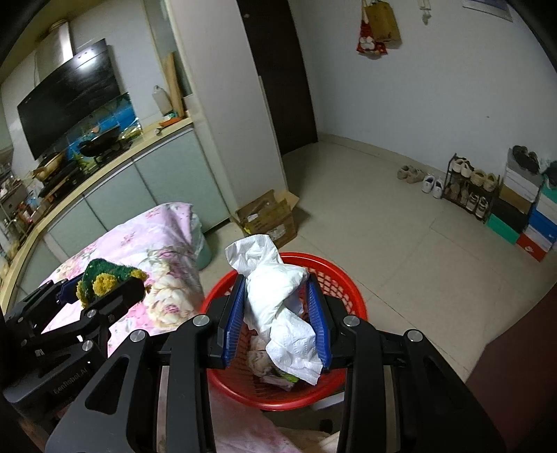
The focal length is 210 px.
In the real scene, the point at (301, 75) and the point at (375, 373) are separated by 93.5 inches, point to point.
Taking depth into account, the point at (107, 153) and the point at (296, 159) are 64.9 inches apart.
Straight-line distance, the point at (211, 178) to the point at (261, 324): 49.9 inches.
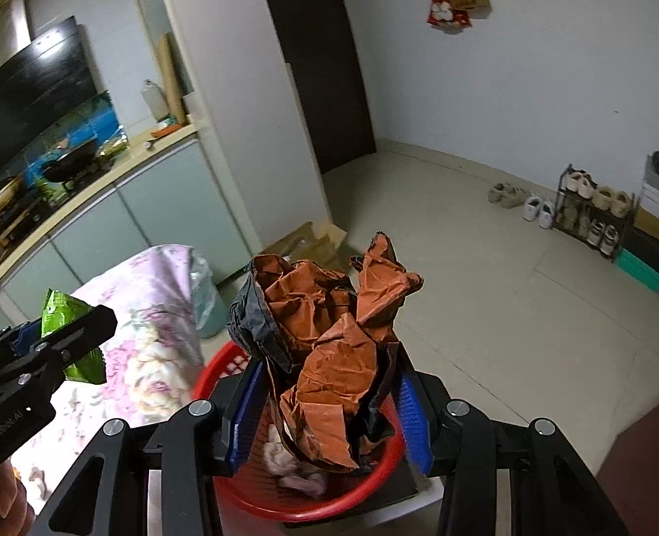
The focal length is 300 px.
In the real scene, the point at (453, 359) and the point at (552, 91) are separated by 54.0 inches, point to point.
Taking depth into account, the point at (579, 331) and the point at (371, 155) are 75.8 inches apart.
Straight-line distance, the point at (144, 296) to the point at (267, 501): 12.7 inches.
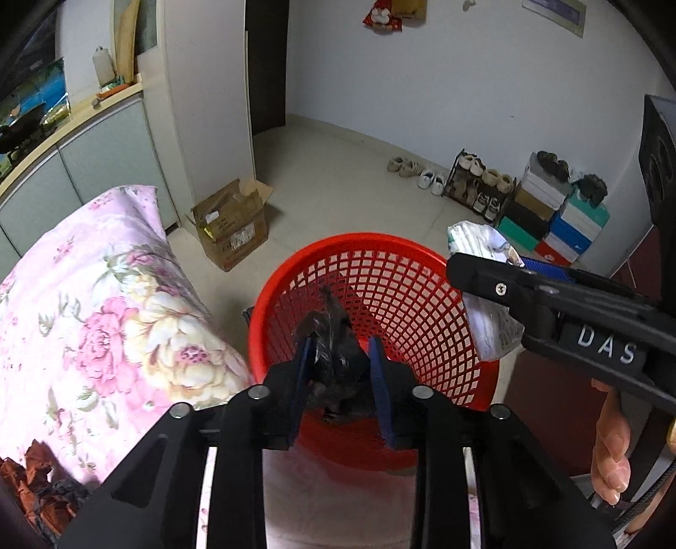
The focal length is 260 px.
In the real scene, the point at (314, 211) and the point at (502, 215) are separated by 43.9 inches, point to point.
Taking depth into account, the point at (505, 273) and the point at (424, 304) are 7.2 inches apart.
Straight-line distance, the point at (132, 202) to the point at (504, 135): 69.6 inches.
